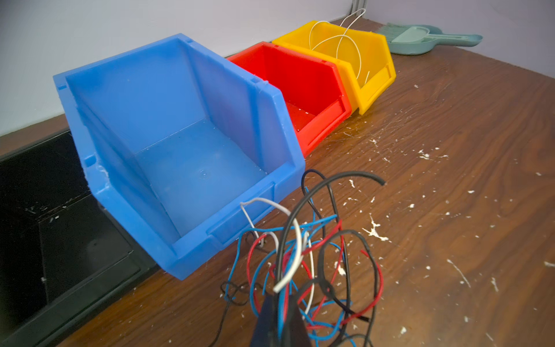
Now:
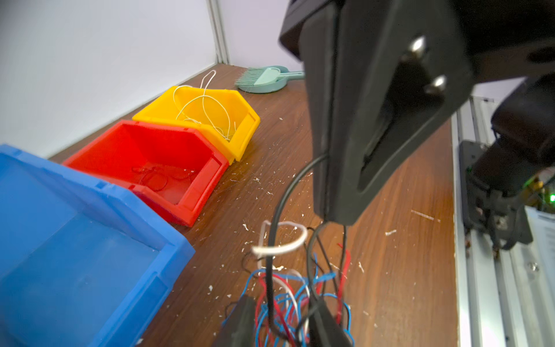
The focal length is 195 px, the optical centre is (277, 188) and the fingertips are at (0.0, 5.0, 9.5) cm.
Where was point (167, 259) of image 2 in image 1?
[285, 176]
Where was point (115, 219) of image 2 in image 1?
[243, 127]
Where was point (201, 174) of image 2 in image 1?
[323, 114]
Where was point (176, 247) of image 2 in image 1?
[296, 167]
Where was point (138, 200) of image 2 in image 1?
[283, 104]
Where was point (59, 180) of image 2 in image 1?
[215, 72]
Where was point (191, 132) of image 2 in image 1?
[328, 66]
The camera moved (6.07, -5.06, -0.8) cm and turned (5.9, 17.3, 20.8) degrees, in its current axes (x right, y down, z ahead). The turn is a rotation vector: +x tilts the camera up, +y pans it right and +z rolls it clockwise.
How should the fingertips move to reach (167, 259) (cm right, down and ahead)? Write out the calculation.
Match in image 1: (285, 176)
Lens distortion: small
Corrected for the turn = (285, 176) rotated by (-5.9, -17.3, -20.8) degrees = (225, 205)
Parallax in x = 225 − 167 = 58 px
Pixels from centre = 225 − 277 = -52 px
Depth = (focal length × move right − pixels from centre × move ahead) / parallax = (195 × 6.07 − (-52) × (-0.8)) / 58 = (1183.65 − 41.6) / 58 = 1142.05 / 58 = 19.7 cm
Right of the camera ≈ -11.2 cm
Down from the camera ≈ 6.7 cm
From the fingertips = (right, down, depth) − fingertips = (-11.2, 6.7, 19.7) − (0.0, 5.0, 9.5) = (-11.2, 1.7, 10.2) cm
Between the fingers? no
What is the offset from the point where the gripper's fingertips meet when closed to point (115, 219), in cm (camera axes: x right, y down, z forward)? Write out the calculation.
Match in image 1: (243, 127)
Lens distortion: small, but non-square pixels can throw off triangulation
Depth ≈ 23.2 cm
Right of the camera ≈ -19.4 cm
Down from the camera ≈ 3.4 cm
From the fingertips = (right, down, depth) − fingertips = (-19.4, 3.4, 23.2) − (0.0, 5.0, 9.5) = (-19.4, -1.6, 13.7) cm
Between the fingers? no
